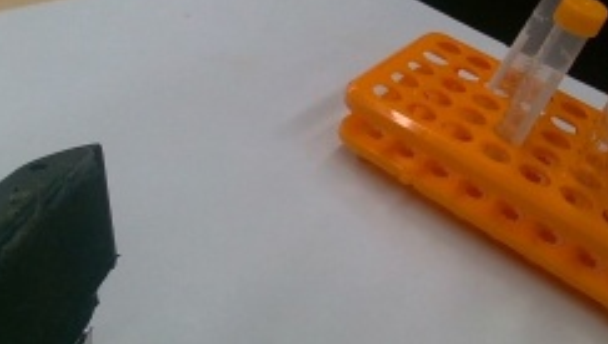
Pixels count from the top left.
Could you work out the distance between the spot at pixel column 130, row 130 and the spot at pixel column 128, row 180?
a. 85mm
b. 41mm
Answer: b
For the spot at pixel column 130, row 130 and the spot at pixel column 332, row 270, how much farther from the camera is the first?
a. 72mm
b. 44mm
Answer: b
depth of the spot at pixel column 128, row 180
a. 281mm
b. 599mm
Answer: a
